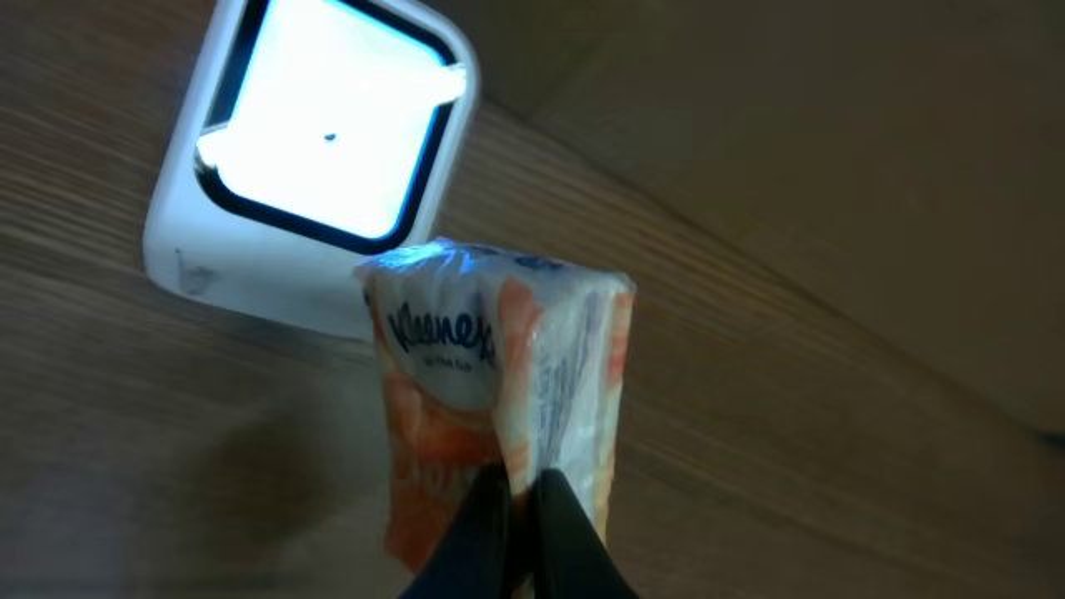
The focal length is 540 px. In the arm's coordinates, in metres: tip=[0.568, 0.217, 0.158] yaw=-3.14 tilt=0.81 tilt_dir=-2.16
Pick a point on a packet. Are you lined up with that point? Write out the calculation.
Packet: at (501, 323)
Where the gripper would land if it went straight down: (338, 446)
Error right in the image ≈ -0.011 m, after correcting for the viewing angle (in raw pixels, the point is right of the landing spot)
Error up in the image ≈ 0.028 m
Image right, in the arm's axes = (cos(yaw), sin(yaw)) = (cos(-3.14), sin(-3.14)) = (-1.000, -0.002)
Image up, in the arm's axes = (-sin(yaw), cos(yaw)) = (0.002, -1.000)
Move = error right × image right + error up × image up = -0.011 × (-1.000, -0.002) + 0.028 × (0.002, -1.000) = (0.011, -0.028) m
Target = tip + move = (0.568, 0.217) + (0.011, -0.028) = (0.579, 0.189) m
Length of the move = √(0.011² + (-0.028)²) = 0.030 m
Lined up (within 0.02 m)? 0.030 ≥ 0.02, so no
